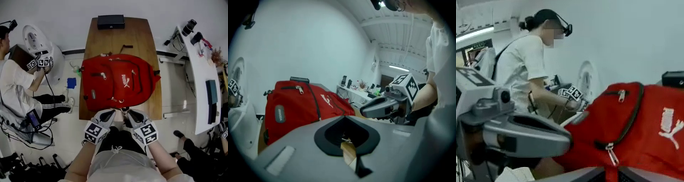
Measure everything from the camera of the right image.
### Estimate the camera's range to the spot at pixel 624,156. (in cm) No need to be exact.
Approx. 19cm.

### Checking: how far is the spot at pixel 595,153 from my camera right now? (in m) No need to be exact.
Approx. 0.23m.

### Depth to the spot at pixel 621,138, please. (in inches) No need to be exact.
Approx. 8in.

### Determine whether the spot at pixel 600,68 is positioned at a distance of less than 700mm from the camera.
Nope.

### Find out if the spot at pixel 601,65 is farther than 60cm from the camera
Yep.

